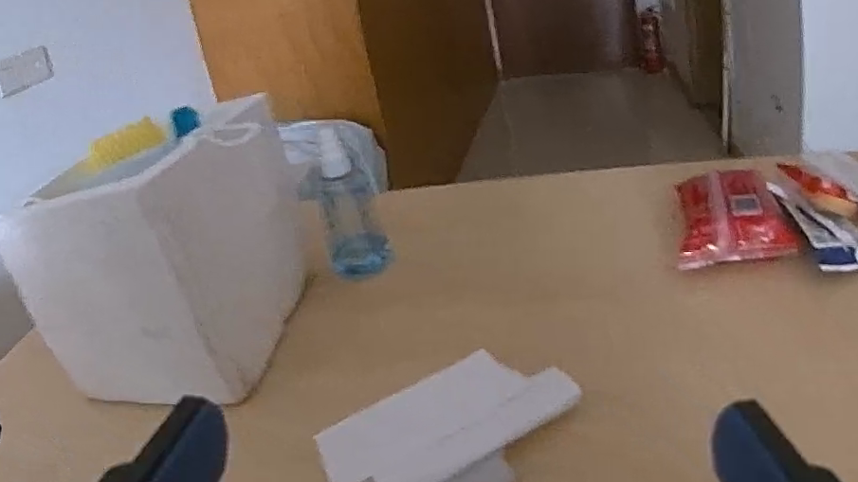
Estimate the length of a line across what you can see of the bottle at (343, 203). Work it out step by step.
Real span ≈ 12.3 cm
Opposite edges: (320, 129), (367, 276)
Apparent span = √((367 - 320)² + (276 - 129)²) = 154 px
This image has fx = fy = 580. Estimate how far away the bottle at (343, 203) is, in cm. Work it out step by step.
Depth = focal length · real span / apparent span = 580 · 12.3 / 154 = 46.3 cm
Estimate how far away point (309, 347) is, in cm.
39.3
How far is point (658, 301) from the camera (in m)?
0.367
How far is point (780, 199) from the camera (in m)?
0.388
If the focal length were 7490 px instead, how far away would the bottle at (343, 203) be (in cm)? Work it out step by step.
Depth = focal length · real span / apparent span = 7490 · 12.3 / 154 = 598.2 cm
